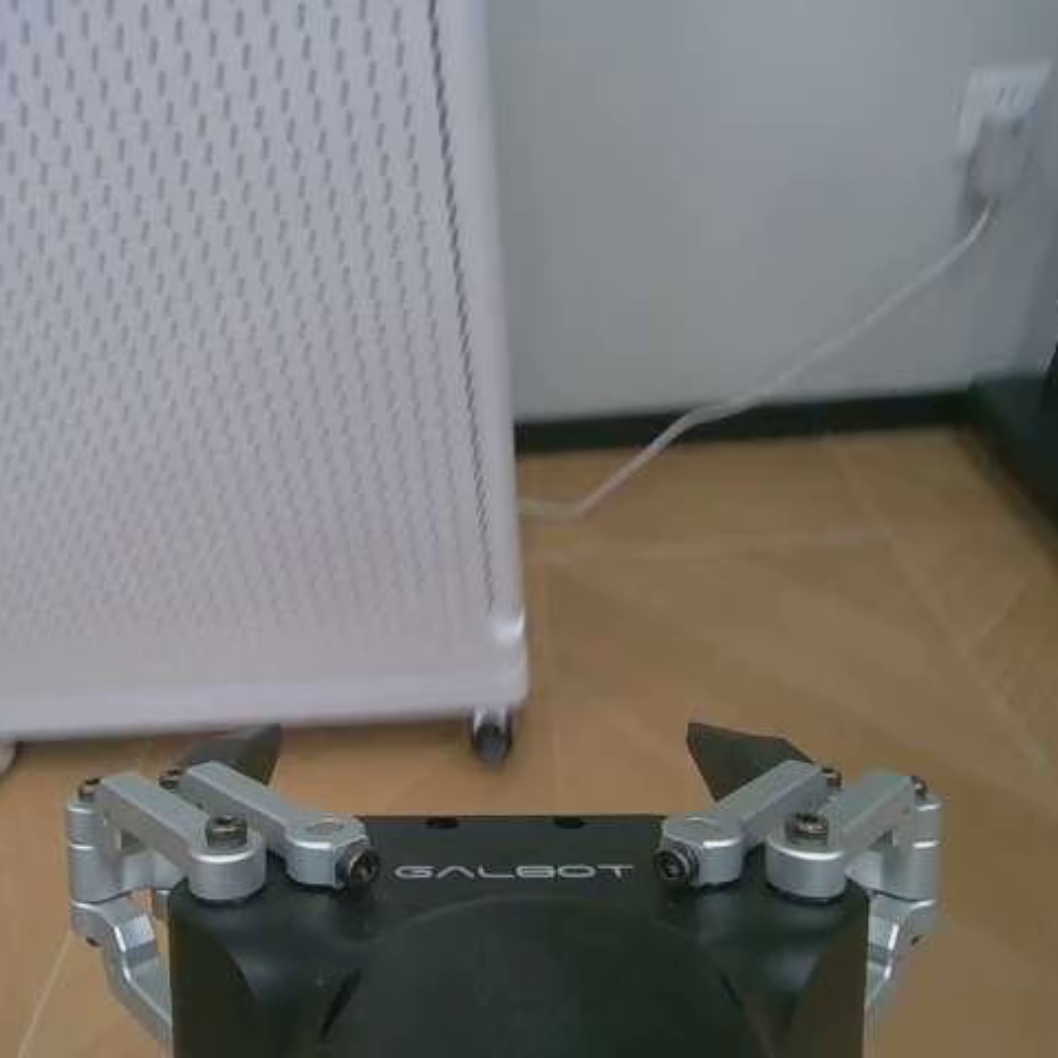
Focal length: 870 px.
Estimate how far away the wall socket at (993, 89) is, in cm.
94.0
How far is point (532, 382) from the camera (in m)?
1.168
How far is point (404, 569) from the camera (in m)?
0.675
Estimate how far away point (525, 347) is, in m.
1.131
